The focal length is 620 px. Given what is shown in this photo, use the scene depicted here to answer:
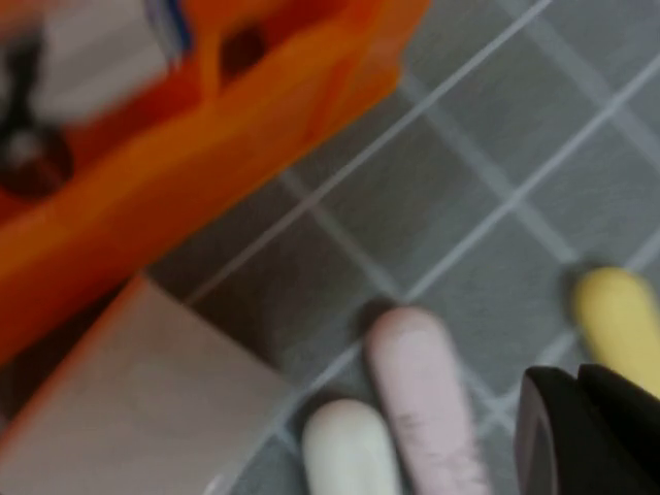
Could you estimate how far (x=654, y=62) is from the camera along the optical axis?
0.801 ft

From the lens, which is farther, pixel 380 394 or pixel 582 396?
pixel 380 394

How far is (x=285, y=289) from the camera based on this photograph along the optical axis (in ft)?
0.667

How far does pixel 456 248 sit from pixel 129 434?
0.412 ft

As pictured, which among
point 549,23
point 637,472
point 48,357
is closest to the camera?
point 637,472

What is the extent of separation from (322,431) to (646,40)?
19.6 centimetres

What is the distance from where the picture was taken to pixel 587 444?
0.270ft

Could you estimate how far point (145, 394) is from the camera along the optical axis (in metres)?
0.137

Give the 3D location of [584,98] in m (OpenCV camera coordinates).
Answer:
(0.097, -0.059, 0.236)

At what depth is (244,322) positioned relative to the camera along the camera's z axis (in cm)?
19.9

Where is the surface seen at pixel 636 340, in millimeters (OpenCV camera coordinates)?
(105, 29, 213)

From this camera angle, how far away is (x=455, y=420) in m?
0.186

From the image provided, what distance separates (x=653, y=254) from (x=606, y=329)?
0.037 metres

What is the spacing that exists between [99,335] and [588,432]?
10.2cm

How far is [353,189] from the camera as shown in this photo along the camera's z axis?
21.4 cm

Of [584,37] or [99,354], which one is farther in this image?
[584,37]

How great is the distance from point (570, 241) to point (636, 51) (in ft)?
0.279

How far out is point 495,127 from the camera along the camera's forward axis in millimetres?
228

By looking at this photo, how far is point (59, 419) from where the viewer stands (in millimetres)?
134

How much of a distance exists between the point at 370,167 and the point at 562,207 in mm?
71

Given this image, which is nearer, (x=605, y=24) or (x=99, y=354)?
(x=99, y=354)

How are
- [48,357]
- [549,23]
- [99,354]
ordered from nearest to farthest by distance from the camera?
[99,354]
[48,357]
[549,23]

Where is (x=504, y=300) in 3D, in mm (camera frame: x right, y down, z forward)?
(61, 15, 214)
